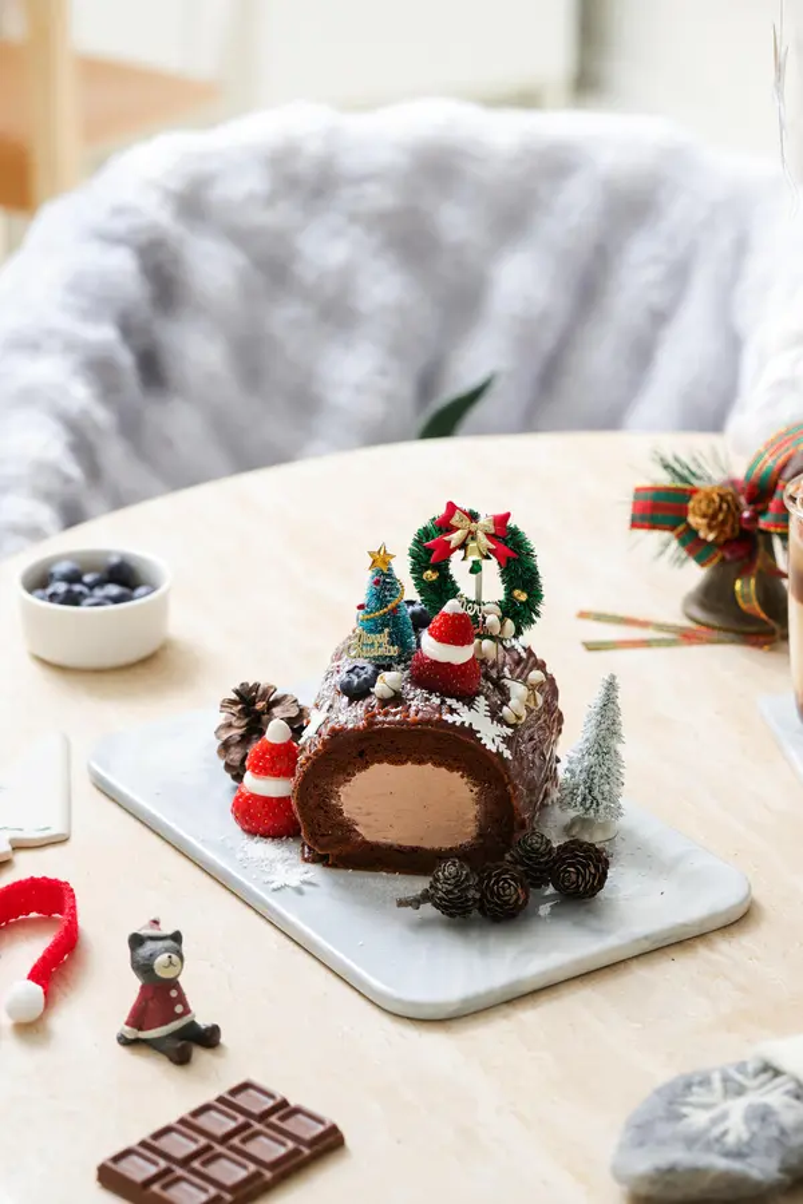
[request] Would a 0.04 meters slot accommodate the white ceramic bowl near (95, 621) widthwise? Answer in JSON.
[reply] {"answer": false}
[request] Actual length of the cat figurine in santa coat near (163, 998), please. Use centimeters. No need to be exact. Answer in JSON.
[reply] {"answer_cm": 5}
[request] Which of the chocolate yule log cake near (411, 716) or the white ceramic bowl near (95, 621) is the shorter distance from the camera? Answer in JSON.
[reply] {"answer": "chocolate yule log cake"}
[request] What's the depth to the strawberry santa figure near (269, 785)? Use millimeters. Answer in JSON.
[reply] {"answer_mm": 1060}
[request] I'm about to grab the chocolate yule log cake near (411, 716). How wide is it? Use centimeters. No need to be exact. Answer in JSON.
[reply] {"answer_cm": 11}
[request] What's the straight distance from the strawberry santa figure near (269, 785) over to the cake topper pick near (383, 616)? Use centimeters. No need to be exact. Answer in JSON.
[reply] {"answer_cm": 9}
